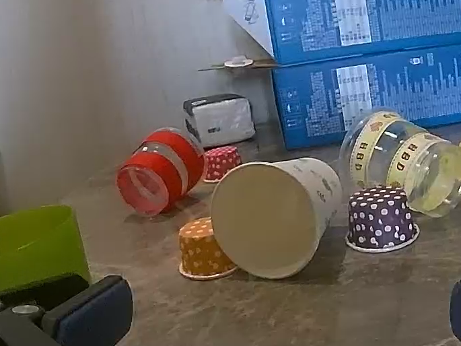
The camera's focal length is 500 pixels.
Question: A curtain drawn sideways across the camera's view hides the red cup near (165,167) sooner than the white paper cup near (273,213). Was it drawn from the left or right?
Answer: left

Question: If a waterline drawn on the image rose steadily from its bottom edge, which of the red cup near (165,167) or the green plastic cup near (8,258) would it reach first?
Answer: the green plastic cup

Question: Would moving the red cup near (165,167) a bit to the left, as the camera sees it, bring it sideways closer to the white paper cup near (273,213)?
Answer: no

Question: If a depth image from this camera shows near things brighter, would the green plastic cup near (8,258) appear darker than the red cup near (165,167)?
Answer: no

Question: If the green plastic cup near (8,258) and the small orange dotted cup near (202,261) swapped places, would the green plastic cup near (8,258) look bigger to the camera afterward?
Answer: no

